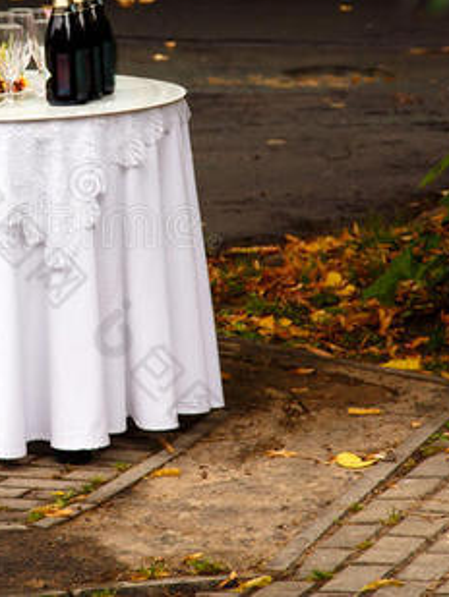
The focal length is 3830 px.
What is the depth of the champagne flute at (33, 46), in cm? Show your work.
Edges: (17, 8), (42, 89)
Physical size ≈ 27.1 cm
Size in the image = √((42 − 17)² + (89 − 8)²) = 85 px
Distance = focal length × physical size / size in the image = 3830 × 27.1 / 85 = 1221.1 cm
